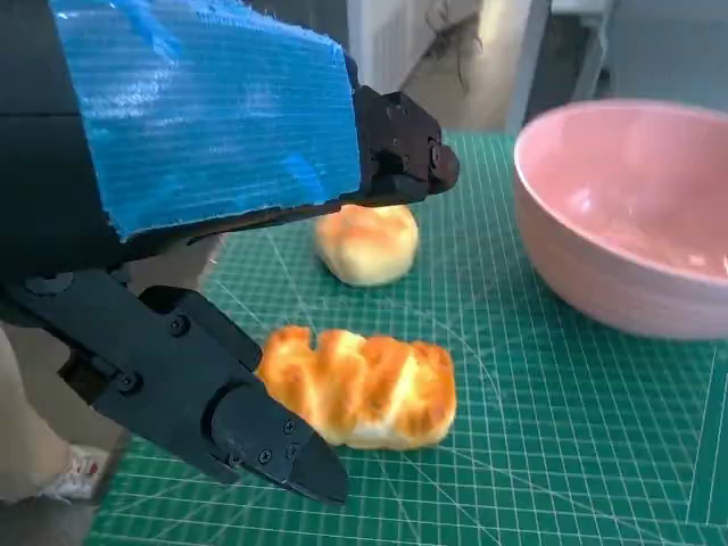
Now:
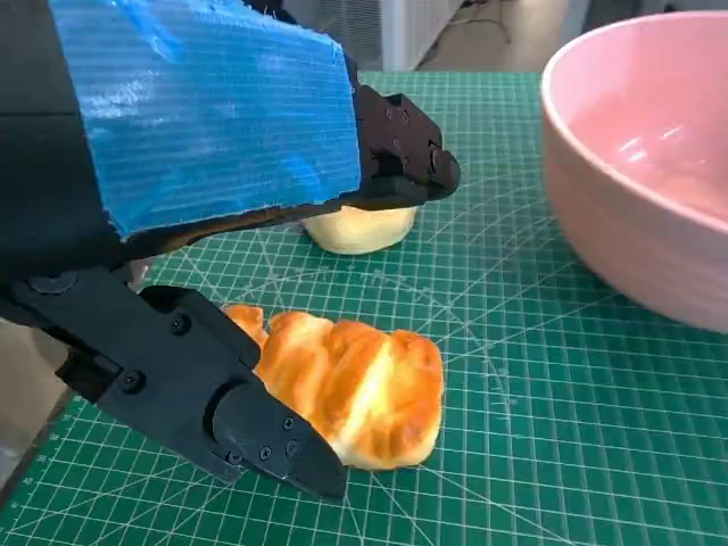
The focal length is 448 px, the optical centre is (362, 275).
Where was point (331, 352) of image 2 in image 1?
[368, 359]
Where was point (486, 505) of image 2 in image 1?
[490, 471]
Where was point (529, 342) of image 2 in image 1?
[511, 351]
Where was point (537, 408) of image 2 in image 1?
[521, 399]
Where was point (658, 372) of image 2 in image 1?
[607, 369]
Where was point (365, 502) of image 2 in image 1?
[399, 474]
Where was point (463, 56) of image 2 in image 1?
[426, 103]
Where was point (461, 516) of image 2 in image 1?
[472, 480]
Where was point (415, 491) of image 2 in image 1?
[436, 464]
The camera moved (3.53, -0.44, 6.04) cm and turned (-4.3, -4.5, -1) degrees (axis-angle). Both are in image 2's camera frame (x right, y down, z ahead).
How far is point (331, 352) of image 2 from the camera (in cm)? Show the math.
Same point in image 1: (368, 359)
Lens distortion: small
Without the rotation = (368, 359) rotated by (4.3, 4.5, 1) degrees = (402, 325)
Parallax in x = 402 − 331 = 71 px
Pixels from centre = 402 − 362 = 40 px
Depth = (focal length × move right − pixels from centre × move ahead) / parallax = (448 × 3.53 − 40 × 6.04) / 71 = (1581.44 − 241.6) / 71 = 1339.84 / 71 = 18.9 cm
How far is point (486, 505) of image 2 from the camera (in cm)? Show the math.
Same point in image 1: (490, 471)
Lens distortion: small
Without the rotation = (490, 471) rotated by (4.3, 4.5, 1) degrees = (521, 439)
Parallax in y = 439 − 505 = -66 px
Pixels from centre = 439 − 275 = 164 px
Depth = (focal length × move down − pixels from centre × move ahead) / parallax = (448 × (-0.44) − 164 × 6.04) / (-66) = (-197.12 − 990.56) / (-66) = -1187.68 / (-66) = 18.0 cm
